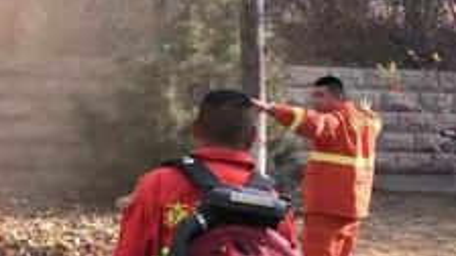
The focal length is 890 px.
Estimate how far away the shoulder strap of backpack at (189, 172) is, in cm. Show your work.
Opposite edges: (170, 159), (213, 190)
True size ≈ 17.6 cm
Apparent size = √((213 − 170)² + (190 − 159)²) = 53 px
Depth = focal length × true size ÷ apparent size = 890 × 17.6 ÷ 53 = 295.5 cm
